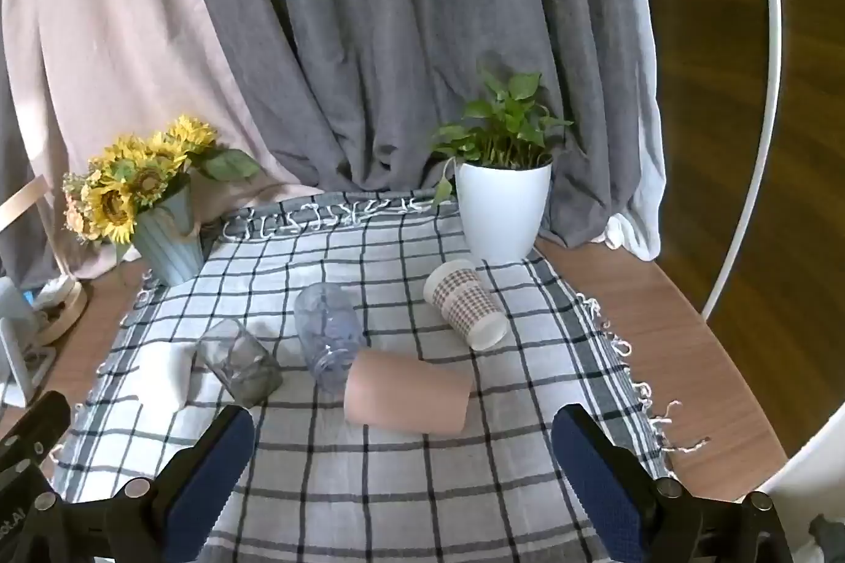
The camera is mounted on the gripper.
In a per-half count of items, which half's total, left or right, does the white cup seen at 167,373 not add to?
right
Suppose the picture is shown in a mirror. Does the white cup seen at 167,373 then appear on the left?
no
